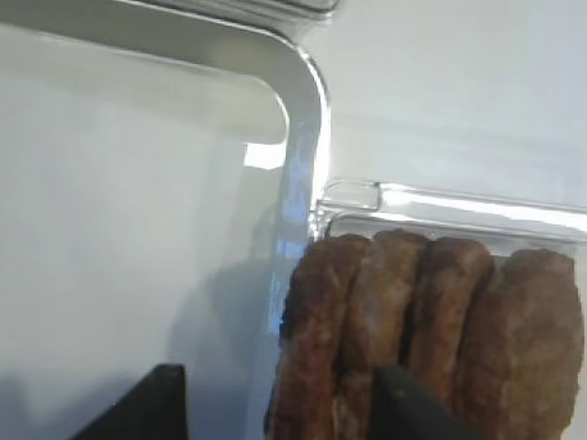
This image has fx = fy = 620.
how to center the jaws on the brown patty near column 300, row 434? left or right, up or down, how much 0.5 cm to the right, 3.1 cm down
From the tips of the fingers, how far forward along the approach axis is the brown patty near column 300, row 434? 3.7 cm
